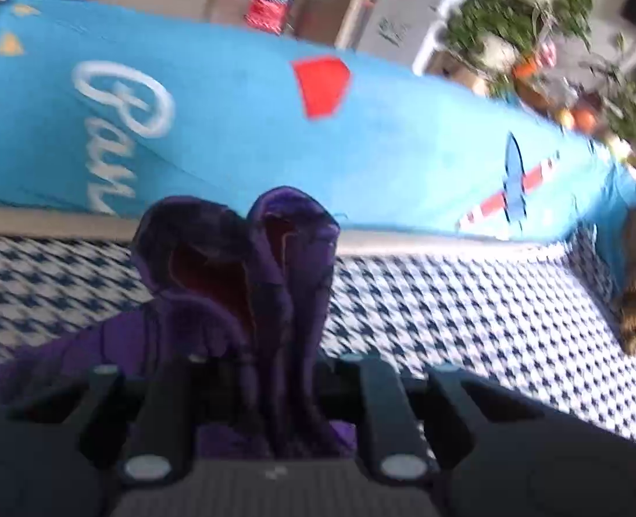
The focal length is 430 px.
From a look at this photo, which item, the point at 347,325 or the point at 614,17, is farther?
the point at 614,17

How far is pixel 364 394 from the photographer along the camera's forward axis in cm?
8.8

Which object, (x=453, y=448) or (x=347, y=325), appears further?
(x=347, y=325)

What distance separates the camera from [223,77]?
0.343m

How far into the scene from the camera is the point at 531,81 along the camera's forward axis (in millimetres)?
1501

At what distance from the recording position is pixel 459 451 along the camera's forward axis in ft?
0.238

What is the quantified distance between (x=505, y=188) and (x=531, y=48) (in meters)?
1.274

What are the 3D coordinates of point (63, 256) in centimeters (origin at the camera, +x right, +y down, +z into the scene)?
(-22.0, 0.0, 32.9)

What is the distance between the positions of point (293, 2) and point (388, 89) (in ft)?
8.293

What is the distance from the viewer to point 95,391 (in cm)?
8.1

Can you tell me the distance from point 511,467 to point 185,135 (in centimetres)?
35.2

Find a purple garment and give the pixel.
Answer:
(260, 280)

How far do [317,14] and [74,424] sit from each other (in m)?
2.631

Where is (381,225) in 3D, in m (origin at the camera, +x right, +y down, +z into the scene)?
(0.071, -0.036, 0.478)

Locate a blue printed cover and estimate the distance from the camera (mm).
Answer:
(161,128), 337 mm

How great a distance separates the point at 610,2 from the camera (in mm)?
1230

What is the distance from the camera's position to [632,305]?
19.37 inches

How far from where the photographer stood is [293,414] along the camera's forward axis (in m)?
0.108

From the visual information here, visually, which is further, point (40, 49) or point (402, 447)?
point (40, 49)
